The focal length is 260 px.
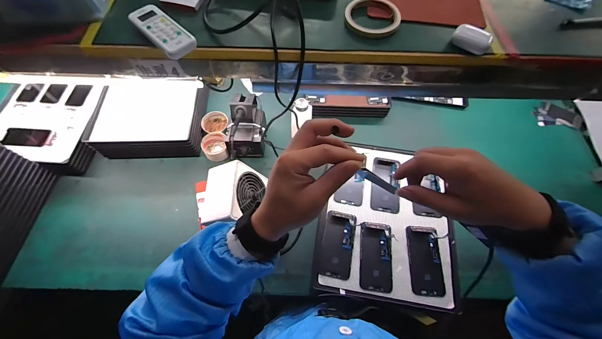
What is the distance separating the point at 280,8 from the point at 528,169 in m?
1.026

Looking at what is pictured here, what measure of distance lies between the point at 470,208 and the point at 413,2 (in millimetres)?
408

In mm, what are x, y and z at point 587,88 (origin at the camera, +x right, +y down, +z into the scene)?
(521, -148, 470)

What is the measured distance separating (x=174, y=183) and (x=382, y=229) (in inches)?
25.19

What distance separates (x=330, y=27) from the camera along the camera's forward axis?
1.438ft

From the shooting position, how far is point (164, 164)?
850mm

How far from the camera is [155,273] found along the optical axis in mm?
309

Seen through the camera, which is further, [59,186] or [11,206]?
[59,186]

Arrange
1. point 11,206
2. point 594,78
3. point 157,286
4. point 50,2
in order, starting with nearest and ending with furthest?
1. point 157,286
2. point 50,2
3. point 594,78
4. point 11,206

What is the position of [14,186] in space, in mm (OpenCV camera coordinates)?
(-767, 47, 691)

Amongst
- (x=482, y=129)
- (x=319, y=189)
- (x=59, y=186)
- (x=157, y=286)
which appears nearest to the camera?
(x=319, y=189)

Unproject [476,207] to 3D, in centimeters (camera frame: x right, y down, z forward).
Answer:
(17.6, 3.8, 25.8)

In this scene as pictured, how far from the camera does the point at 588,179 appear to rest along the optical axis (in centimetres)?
79.7

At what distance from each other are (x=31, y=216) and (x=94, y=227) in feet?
0.549

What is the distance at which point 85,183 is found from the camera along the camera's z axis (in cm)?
80.7

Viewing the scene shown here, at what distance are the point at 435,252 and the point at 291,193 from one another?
473 millimetres

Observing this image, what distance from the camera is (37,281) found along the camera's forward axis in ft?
2.249

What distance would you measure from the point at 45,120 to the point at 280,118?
29.72 inches

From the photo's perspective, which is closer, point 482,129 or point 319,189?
point 319,189

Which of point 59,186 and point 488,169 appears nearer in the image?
point 488,169

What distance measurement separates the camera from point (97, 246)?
29.00 inches

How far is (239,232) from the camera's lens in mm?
287

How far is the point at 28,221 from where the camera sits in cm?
72.5
